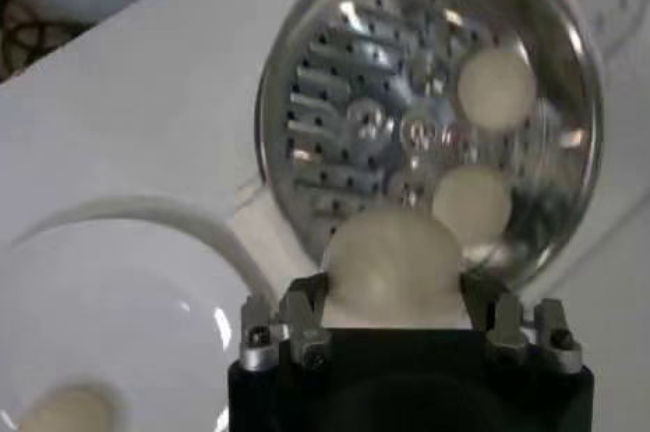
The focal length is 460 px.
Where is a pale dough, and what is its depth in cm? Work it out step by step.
Position in the image: (497, 80)
Opposite edges: (497, 49), (497, 131)
Apparent size = 131 - 49 = 82 px
Physical size ≈ 7.4 cm
Depth = focal length * physical size / apparent size = 460 * 7.4 / 82 = 41.5 cm
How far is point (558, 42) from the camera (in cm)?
40.6
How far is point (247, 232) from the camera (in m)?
0.53
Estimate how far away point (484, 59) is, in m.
0.41
